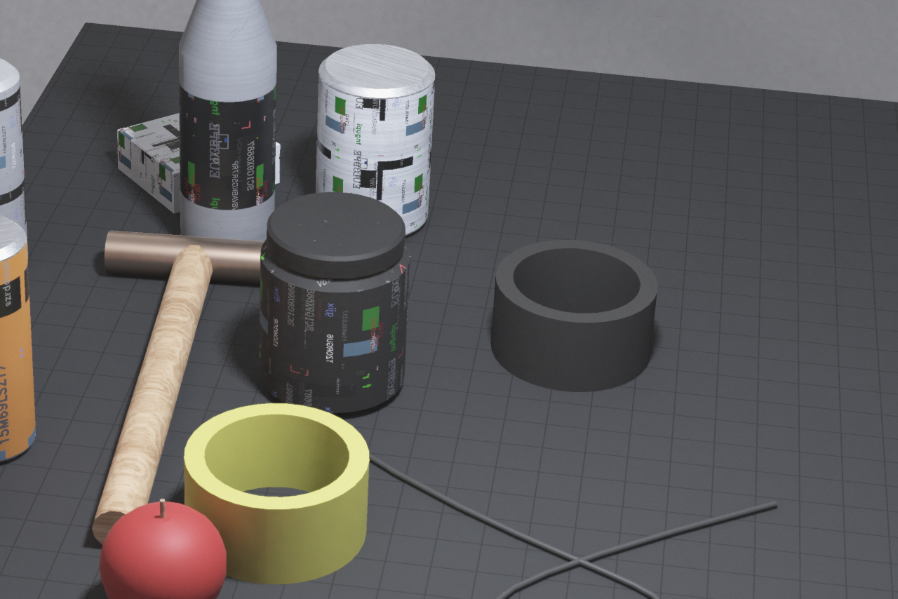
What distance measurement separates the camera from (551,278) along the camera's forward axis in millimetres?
1466

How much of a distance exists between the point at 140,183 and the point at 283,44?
0.247 m

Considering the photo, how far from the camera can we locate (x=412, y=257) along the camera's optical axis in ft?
5.033

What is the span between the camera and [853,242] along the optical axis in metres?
1.580

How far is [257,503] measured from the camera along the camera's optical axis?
1217 mm

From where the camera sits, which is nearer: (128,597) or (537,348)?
(128,597)

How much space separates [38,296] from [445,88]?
0.402 m

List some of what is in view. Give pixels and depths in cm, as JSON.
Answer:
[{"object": "jar", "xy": [334, 302], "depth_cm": 132.7}]

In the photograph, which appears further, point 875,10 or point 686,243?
point 875,10

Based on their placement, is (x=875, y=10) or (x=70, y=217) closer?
(x=70, y=217)

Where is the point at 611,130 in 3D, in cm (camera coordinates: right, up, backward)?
(11.5, 12.0, -170.2)

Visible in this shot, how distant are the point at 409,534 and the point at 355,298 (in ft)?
0.455

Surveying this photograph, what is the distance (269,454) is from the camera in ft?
4.264

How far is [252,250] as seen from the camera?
148.1 cm

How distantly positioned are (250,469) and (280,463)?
0.66 inches

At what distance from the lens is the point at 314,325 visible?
4.384 ft

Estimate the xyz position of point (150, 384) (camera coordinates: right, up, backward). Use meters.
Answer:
(-0.168, -0.048, -1.347)

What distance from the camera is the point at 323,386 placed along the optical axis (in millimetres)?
1356
